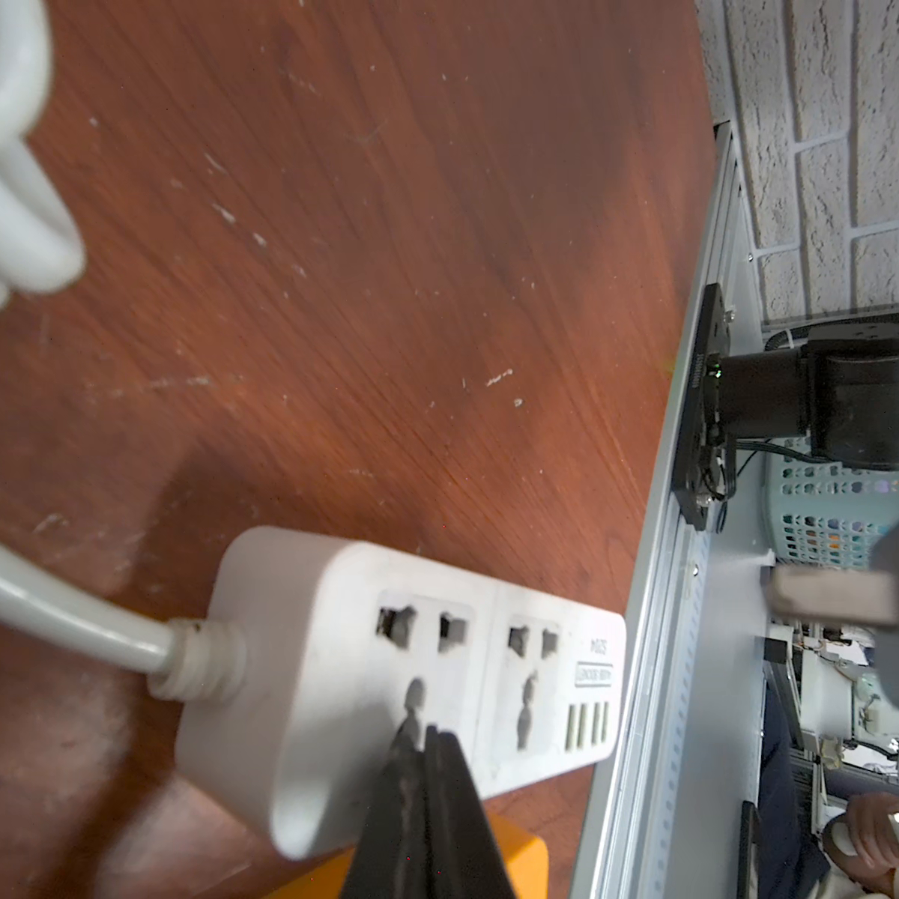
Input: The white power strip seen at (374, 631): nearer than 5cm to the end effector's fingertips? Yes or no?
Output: yes
